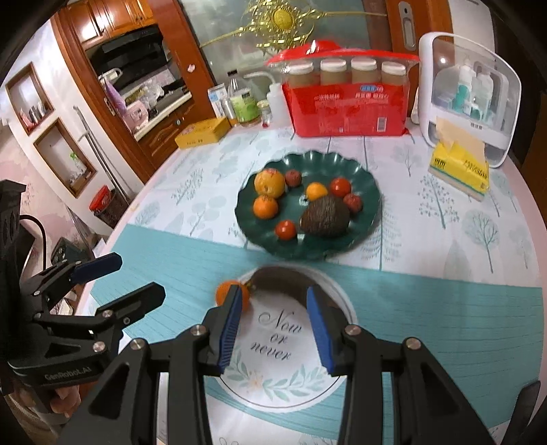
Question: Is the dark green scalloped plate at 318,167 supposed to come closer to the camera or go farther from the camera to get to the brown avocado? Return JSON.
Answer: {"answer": "closer"}

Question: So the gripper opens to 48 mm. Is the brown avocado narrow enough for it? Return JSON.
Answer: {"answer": false}

